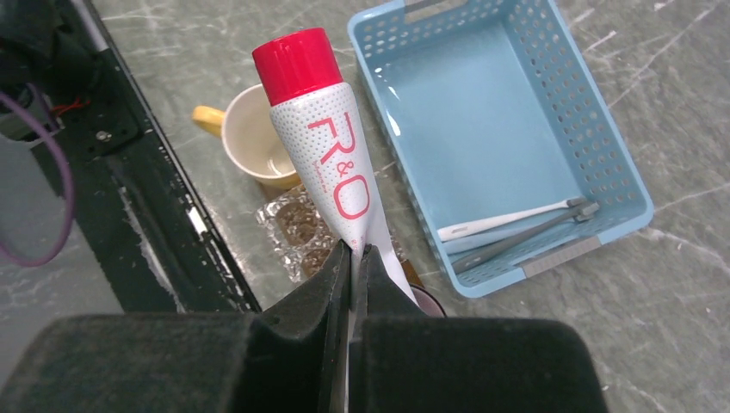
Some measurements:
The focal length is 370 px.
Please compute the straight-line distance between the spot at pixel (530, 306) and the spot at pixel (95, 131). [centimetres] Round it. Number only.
53
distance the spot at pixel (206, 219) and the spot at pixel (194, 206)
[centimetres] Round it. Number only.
2
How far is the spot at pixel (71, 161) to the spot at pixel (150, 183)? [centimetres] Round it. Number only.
9
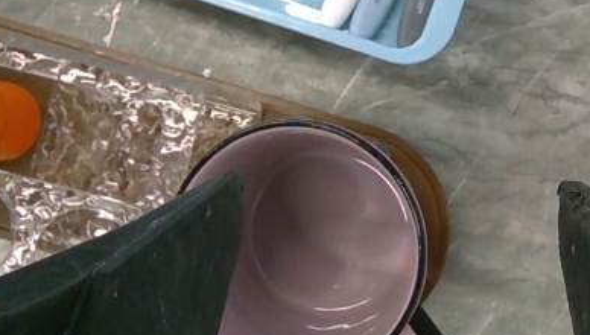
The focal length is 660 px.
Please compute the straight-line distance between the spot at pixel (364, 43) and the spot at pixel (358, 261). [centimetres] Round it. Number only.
10
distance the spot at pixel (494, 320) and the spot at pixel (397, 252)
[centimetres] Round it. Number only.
7
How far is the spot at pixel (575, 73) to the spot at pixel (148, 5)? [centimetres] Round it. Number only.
23
